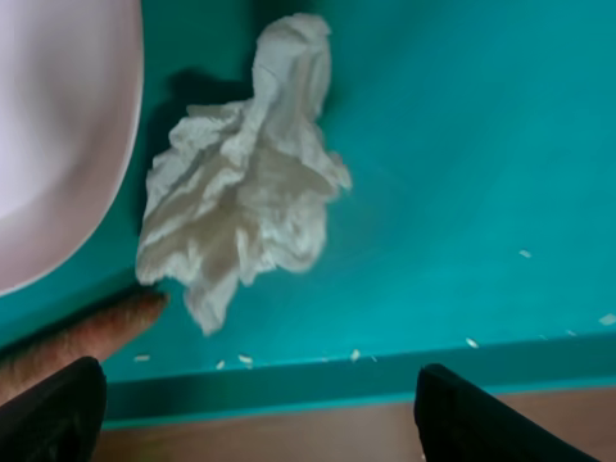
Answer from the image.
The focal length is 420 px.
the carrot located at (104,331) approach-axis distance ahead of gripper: 2 inches
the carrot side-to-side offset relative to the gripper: Left 2 inches
